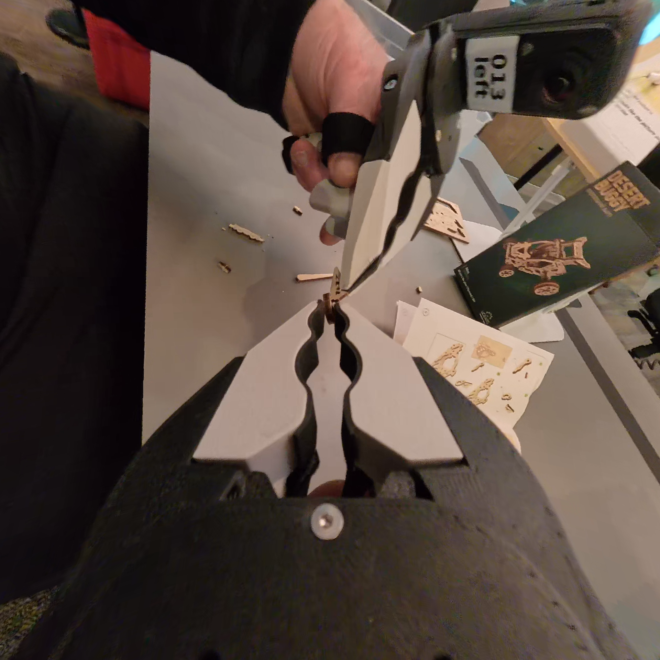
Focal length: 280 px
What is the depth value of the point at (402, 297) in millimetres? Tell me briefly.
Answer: 318 mm or so.
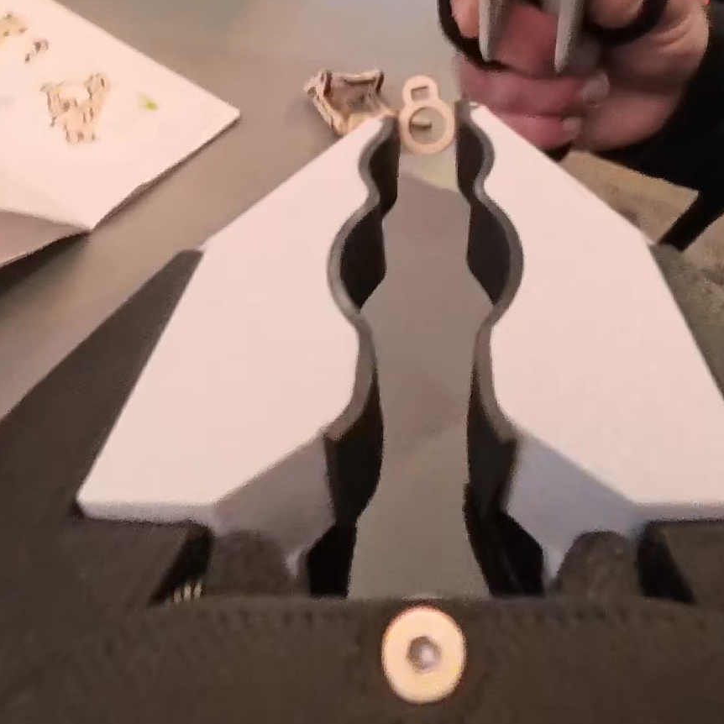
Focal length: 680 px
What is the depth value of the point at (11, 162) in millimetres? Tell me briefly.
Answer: 240 mm or so.
